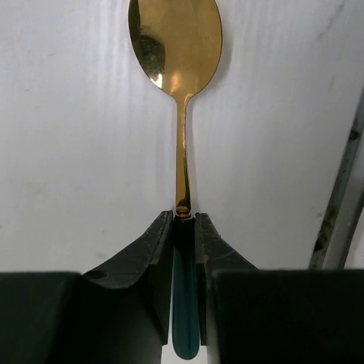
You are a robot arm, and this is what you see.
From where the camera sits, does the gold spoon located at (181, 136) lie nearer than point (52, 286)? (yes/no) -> no
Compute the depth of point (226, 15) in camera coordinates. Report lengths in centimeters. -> 12.5 cm
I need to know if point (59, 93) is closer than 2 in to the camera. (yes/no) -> no
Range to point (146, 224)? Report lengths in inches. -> 6.3 in
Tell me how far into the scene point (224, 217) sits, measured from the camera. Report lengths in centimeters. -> 15.5 cm
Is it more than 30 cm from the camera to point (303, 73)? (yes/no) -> no
